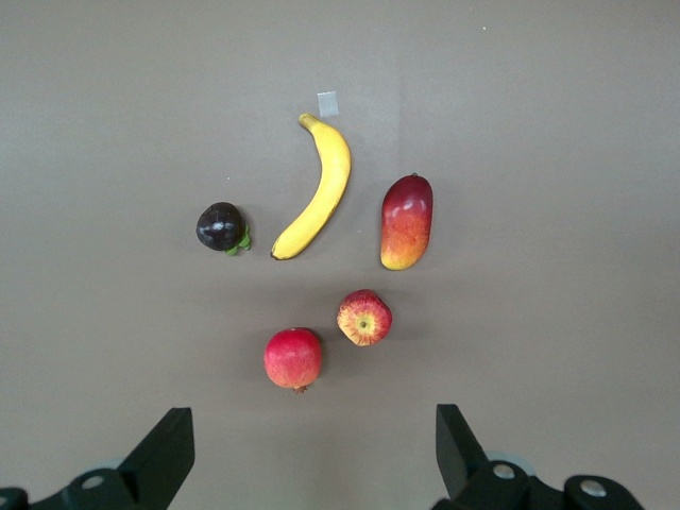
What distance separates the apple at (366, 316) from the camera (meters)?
Roughly 0.51 m.
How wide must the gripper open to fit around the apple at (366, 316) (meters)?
About 0.07 m, judging by the image.
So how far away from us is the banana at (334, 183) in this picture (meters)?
Around 0.51 m.
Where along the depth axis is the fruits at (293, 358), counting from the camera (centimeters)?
Somewhere near 52 cm.
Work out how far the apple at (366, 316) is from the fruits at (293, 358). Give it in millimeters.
My estimate is 107 mm.
